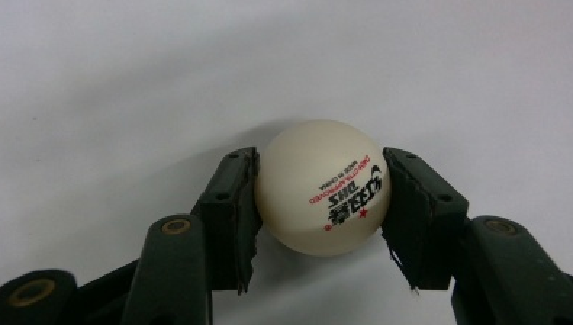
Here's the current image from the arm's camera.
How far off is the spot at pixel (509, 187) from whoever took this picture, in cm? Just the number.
11.8
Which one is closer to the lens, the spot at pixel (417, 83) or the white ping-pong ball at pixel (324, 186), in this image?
white ping-pong ball at pixel (324, 186)
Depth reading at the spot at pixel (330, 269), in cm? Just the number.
11.1
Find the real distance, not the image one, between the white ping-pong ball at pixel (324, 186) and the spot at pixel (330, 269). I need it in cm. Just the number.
5.4
